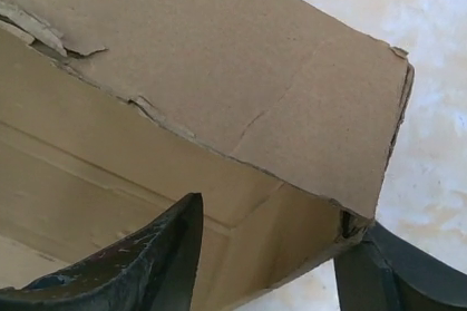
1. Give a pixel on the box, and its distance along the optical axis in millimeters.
(194, 68), 100 millimetres
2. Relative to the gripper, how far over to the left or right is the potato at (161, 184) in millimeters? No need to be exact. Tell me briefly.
I can't find the potato in this picture.
